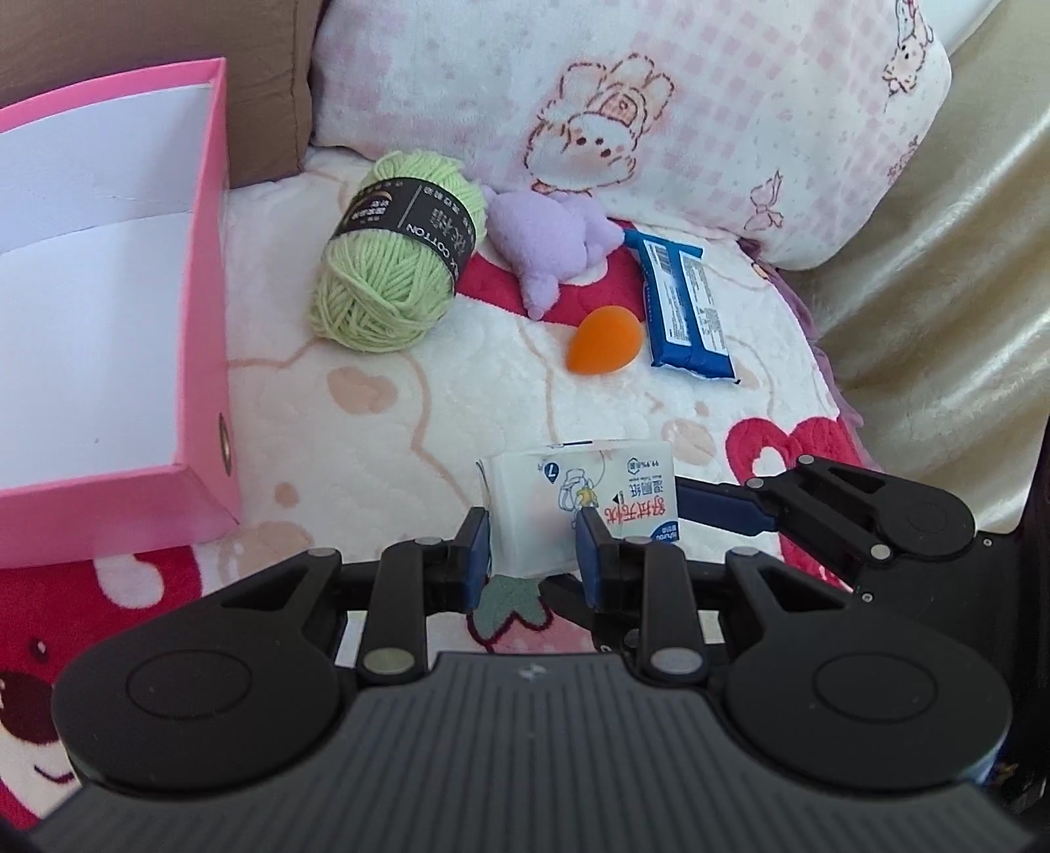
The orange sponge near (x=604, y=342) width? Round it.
5 centimetres.

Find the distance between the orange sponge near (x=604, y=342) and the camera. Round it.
29 centimetres.

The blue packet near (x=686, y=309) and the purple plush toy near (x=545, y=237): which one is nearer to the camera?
The purple plush toy.

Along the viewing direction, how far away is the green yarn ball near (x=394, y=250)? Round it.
21 centimetres.

